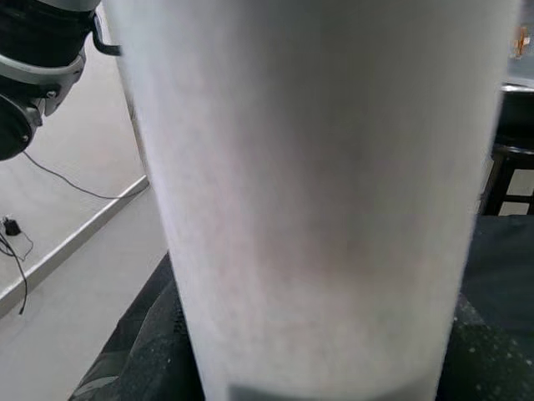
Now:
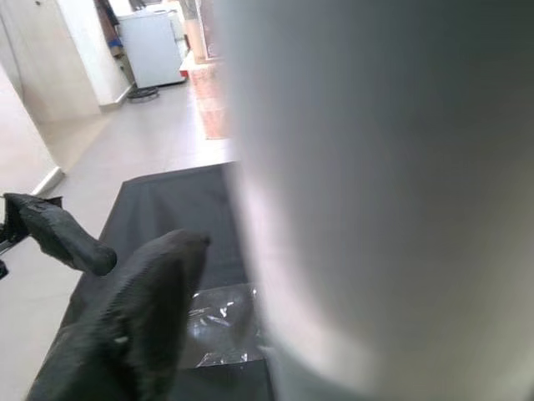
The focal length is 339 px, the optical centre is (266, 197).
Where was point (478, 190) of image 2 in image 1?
out of view
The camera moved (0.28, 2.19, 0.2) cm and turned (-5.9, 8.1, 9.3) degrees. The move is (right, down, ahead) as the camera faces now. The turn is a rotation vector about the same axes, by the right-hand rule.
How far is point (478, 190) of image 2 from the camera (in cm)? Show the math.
Same point in image 1: out of view, so can't triangulate
Depth by eye ≈ 3.6 cm
